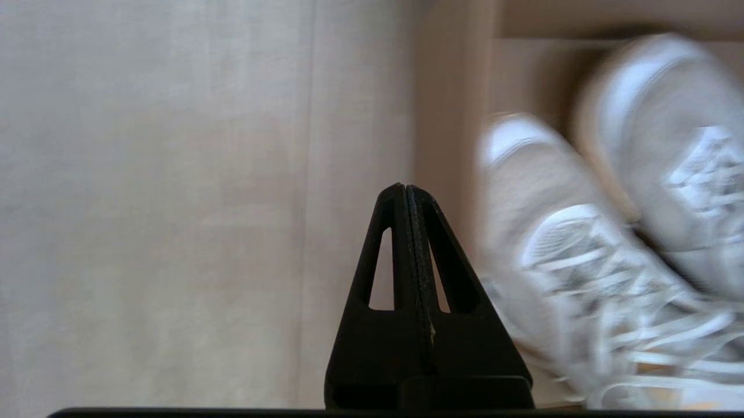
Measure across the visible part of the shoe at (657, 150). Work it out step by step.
True size ≈ 14.1 cm
Edges: (657, 35), (657, 251)
Apparent size = 251 − 35 = 216 px
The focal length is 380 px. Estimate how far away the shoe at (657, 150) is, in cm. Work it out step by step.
Depth = focal length × true size ÷ apparent size = 380 × 14.1 ÷ 216 = 24.8 cm
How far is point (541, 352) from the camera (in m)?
0.267
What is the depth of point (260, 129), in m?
0.270
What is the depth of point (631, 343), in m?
0.226
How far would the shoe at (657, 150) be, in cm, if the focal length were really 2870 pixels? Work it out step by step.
Depth = focal length × true size ÷ apparent size = 2870 × 14.1 ÷ 216 = 187.3 cm
